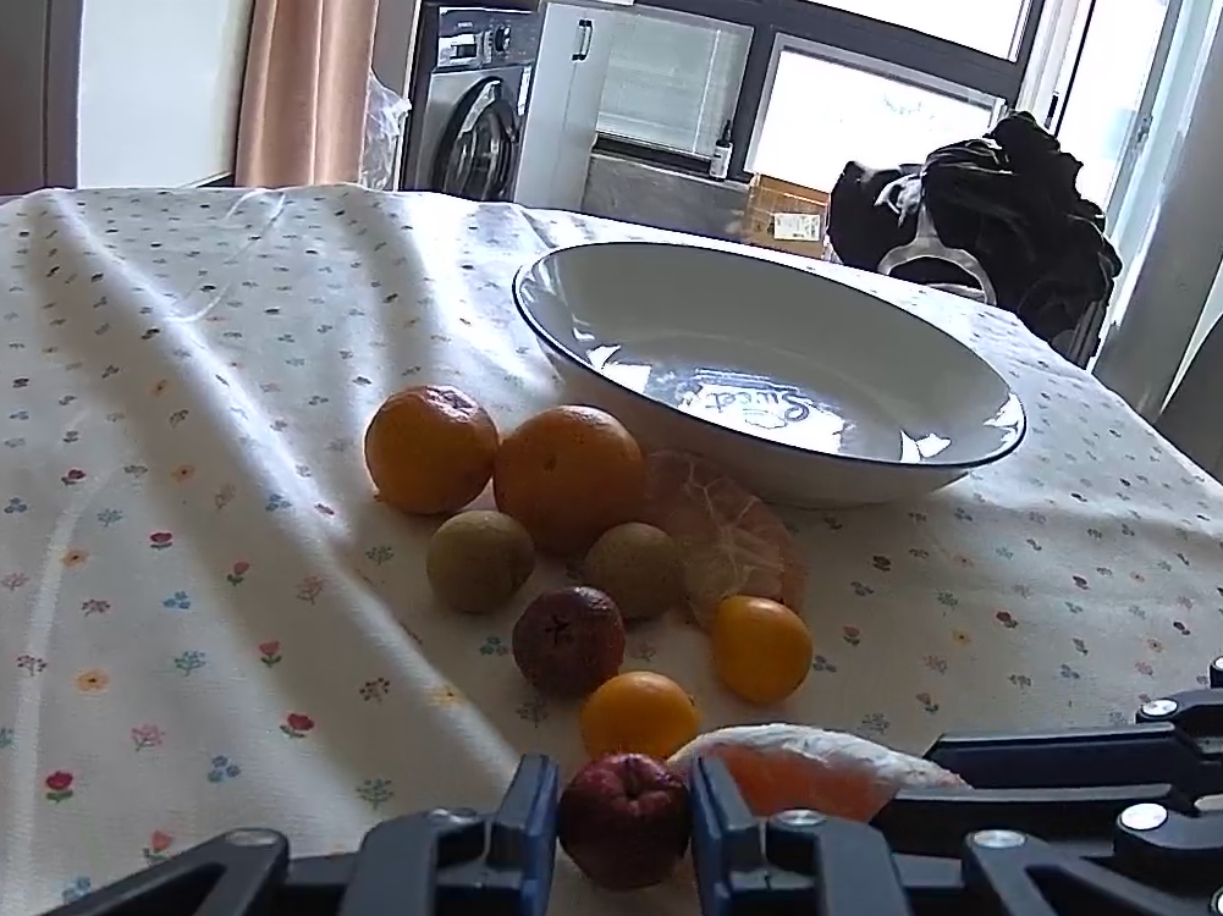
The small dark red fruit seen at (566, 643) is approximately 0.026 meters in width.
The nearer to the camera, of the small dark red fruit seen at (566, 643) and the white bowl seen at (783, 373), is the small dark red fruit.
